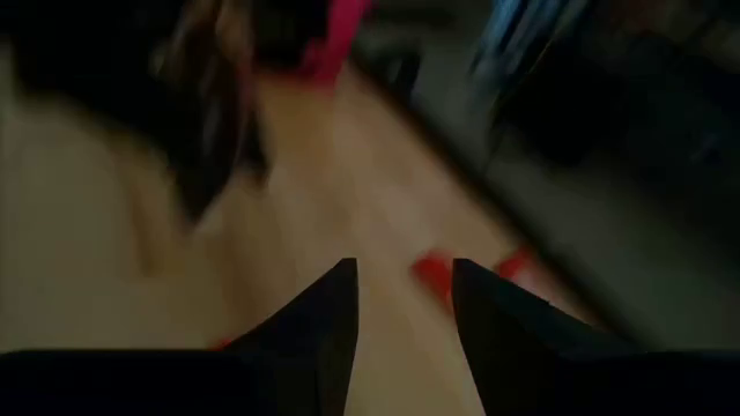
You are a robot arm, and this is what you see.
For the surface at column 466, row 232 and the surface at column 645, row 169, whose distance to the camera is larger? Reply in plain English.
The surface at column 645, row 169.
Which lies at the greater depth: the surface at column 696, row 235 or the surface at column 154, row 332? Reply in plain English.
The surface at column 696, row 235 is deeper.
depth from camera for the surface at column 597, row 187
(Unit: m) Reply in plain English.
It's roughly 2.15 m from the lens.
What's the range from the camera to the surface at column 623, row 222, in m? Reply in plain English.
Approximately 1.98 m.
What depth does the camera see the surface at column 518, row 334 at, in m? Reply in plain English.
Maybe 0.07 m.
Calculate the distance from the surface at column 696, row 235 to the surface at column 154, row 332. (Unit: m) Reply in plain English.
2.67 m or so.
